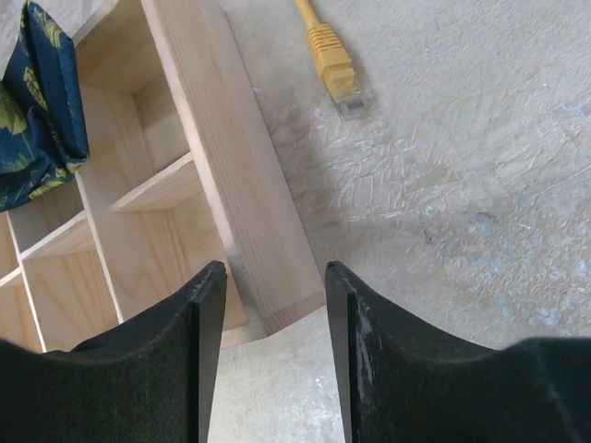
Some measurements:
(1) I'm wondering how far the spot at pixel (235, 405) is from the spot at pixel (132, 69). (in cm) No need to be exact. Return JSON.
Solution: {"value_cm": 20}
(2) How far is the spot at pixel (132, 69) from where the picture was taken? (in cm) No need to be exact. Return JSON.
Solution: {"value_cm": 22}
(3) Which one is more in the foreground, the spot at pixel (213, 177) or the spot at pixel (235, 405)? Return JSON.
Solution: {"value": "spot at pixel (213, 177)"}
